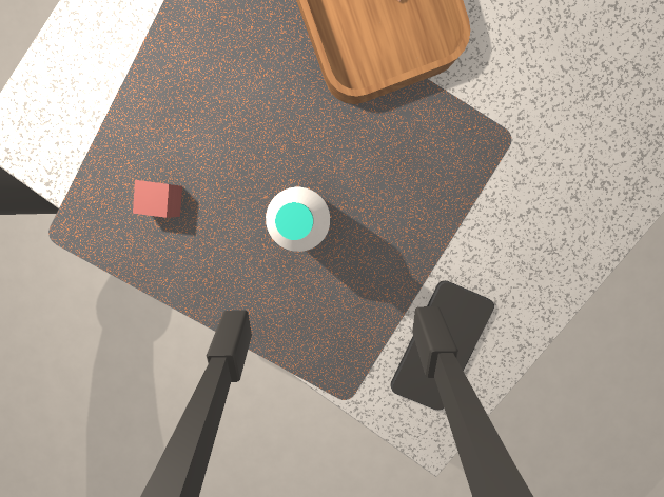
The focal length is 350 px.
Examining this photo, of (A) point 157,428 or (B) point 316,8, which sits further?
(A) point 157,428

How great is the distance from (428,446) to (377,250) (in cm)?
25.7

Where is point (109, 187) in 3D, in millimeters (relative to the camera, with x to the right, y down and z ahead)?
(-251, -68, 397)

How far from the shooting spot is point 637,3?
0.382 metres

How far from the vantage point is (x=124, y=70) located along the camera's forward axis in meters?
0.383

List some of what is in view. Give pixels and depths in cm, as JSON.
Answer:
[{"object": "cube", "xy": [157, 199], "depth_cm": 36.5}, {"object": "phone", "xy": [465, 330], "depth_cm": 41.5}, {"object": "bottle", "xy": [297, 219], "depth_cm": 27.9}]

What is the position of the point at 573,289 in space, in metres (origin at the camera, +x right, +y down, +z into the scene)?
(0.288, 0.048, 0.419)

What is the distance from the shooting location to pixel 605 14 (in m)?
0.383

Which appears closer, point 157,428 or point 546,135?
point 546,135

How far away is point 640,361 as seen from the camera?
117.9 cm

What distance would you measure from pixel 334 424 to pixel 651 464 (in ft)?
3.658

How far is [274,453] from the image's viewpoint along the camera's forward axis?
1.200m

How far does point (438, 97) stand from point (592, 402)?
51.48 inches

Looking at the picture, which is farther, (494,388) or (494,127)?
(494,388)

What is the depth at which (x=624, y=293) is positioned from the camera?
1.150m

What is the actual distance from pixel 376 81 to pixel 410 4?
0.283 ft

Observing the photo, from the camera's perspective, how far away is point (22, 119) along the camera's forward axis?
15.27 inches

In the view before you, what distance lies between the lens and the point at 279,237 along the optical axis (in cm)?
30.7
